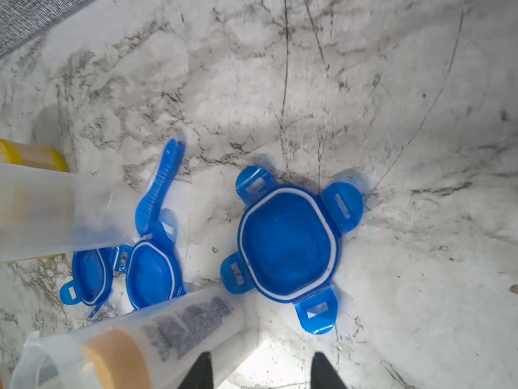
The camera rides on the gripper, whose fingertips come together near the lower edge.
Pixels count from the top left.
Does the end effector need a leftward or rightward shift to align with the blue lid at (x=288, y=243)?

right

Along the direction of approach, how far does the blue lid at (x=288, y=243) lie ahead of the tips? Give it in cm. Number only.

12

